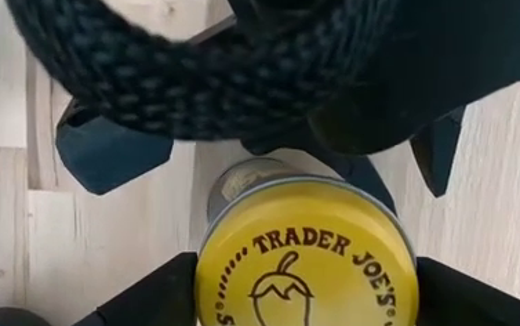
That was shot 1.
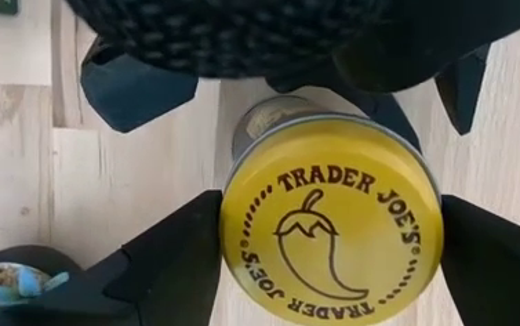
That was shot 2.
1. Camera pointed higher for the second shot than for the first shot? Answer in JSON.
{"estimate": "no"}
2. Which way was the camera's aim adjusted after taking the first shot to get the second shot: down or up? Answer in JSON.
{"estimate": "down"}
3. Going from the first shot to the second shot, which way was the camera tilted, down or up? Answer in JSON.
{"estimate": "down"}
